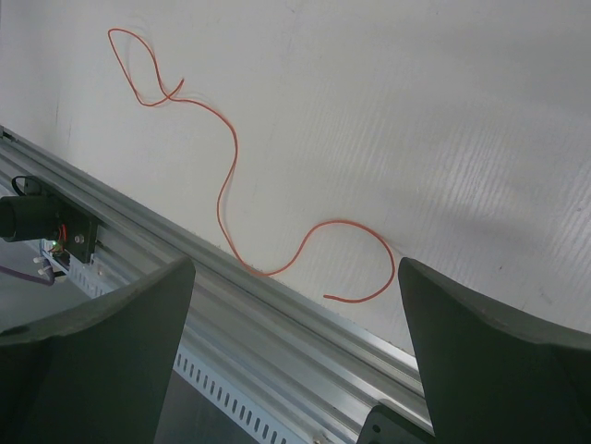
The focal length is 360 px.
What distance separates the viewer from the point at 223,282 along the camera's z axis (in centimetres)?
36.9

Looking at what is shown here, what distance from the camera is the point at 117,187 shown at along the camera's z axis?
1.486ft

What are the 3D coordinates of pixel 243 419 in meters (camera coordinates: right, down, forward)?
(-0.055, 0.197, 0.367)

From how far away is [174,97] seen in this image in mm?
381

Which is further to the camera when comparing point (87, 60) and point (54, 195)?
point (54, 195)

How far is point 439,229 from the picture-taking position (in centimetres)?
25.1

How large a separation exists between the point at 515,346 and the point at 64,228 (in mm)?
575

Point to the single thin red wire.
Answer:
(226, 178)

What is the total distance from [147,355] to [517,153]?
23.1 centimetres

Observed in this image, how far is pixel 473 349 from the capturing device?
0.287ft

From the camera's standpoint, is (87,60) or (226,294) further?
(87,60)

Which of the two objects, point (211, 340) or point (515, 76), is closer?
point (515, 76)

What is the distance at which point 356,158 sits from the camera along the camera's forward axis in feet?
0.914

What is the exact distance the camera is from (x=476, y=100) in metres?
0.231

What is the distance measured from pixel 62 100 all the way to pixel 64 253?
224mm

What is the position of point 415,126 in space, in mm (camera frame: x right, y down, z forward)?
(84, -71, 253)

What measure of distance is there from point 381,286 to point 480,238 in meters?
0.079

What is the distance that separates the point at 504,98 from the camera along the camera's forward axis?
223 millimetres
